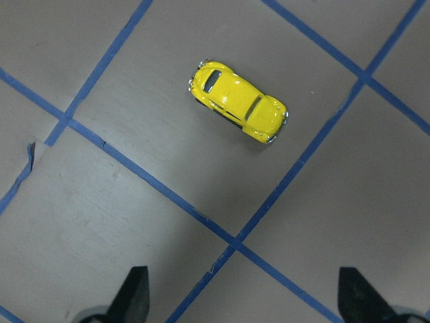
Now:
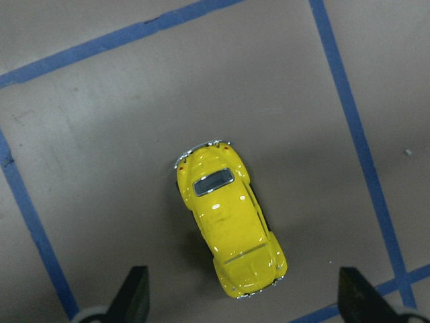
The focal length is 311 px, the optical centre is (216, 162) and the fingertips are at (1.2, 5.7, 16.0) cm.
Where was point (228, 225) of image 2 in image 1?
[232, 96]
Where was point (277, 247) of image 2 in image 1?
[272, 99]
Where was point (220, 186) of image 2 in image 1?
[216, 80]
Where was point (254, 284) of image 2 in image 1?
[273, 128]
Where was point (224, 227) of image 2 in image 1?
[230, 98]
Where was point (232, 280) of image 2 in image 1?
[257, 129]
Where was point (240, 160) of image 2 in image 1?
[221, 64]
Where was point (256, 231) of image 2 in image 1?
[250, 91]
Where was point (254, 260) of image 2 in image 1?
[262, 111]
